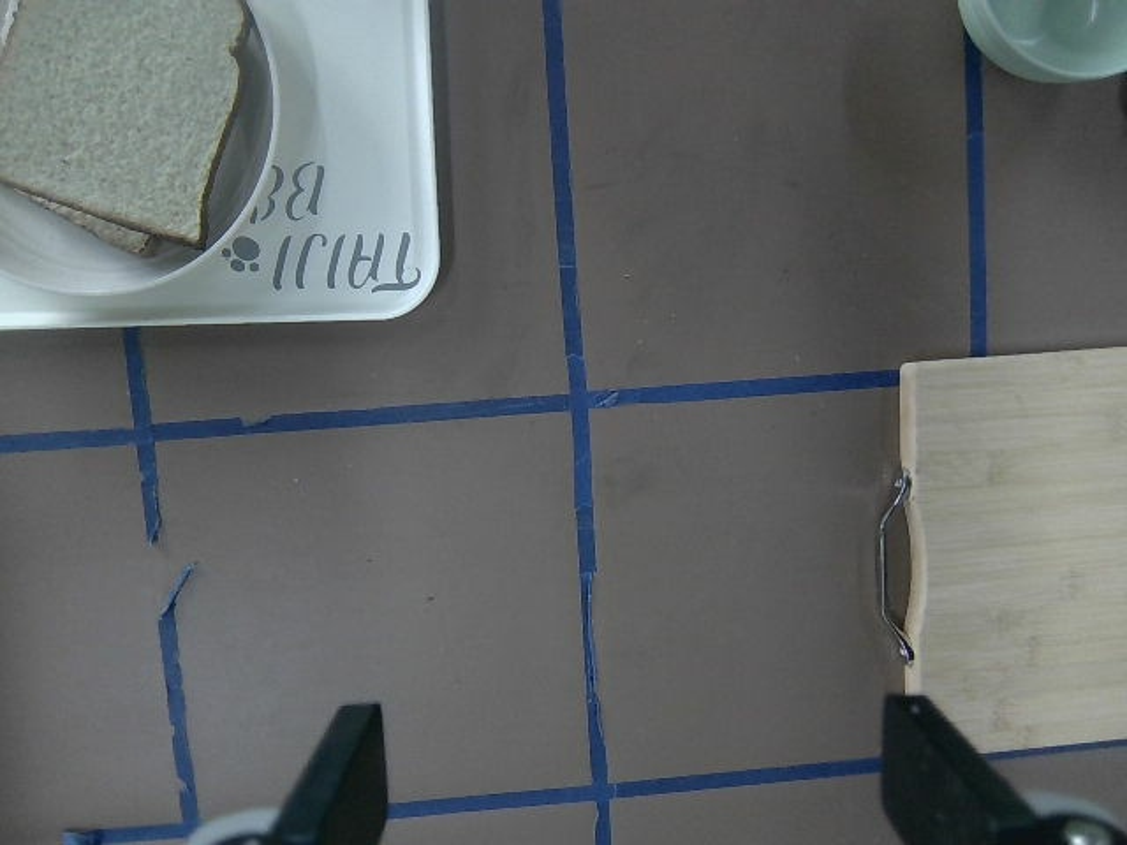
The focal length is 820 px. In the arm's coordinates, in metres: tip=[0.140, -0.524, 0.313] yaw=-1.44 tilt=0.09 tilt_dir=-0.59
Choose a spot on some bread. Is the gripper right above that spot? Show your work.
Bread: at (118, 88)
Where the gripper would land: (559, 498)
Offset right in the image ≈ -0.210 m
Offset up in the image ≈ 0.214 m
Image right, in the arm's axes = (cos(yaw), sin(yaw)) = (cos(-1.44), sin(-1.44)) = (0.130, -0.991)
Image up, in the arm's axes = (-sin(yaw), cos(yaw)) = (0.991, 0.130)
Move = offset right × image right + offset up × image up = -0.210 × (0.130, -0.991) + 0.214 × (0.991, 0.130) = (0.185, 0.236) m
Goal = tip + move = (0.140, -0.524) + (0.185, 0.236) = (0.325, -0.288) m
Length of the move = √(0.185² + 0.236²) = 0.300 m
Lined up (within 0.02 m)? 0.300 ≥ 0.02, so no
